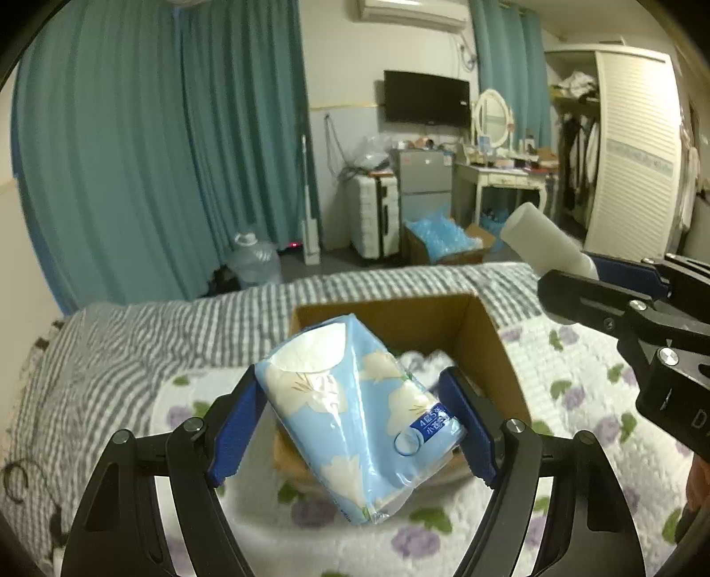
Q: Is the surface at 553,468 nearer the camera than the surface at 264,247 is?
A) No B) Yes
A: B
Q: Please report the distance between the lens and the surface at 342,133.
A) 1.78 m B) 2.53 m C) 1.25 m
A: A
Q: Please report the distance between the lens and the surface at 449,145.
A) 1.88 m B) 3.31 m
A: A
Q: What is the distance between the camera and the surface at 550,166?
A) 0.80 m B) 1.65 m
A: B
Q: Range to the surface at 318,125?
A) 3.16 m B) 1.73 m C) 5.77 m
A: B
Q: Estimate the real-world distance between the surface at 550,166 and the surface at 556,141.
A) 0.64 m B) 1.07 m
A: A
